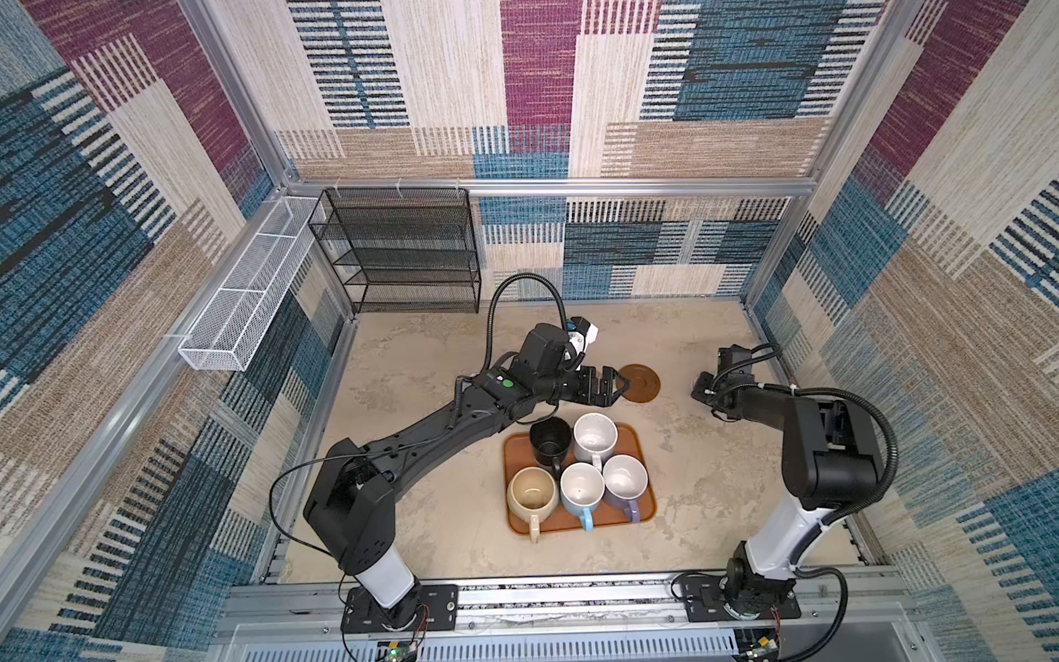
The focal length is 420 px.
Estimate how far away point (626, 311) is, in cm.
120.6
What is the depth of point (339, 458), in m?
0.46
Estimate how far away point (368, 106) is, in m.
0.83
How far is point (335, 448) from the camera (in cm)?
46.5
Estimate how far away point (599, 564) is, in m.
0.80
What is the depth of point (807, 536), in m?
0.56
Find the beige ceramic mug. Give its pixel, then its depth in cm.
(533, 492), 86.6 cm
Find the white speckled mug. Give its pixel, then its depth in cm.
(595, 434), 92.8 cm
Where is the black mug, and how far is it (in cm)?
(550, 436), 89.6 cm
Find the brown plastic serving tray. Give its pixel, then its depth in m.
(559, 480), 0.789 m
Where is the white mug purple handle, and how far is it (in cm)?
(625, 477), 86.6 cm
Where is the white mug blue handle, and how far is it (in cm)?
(582, 484), 83.3 cm
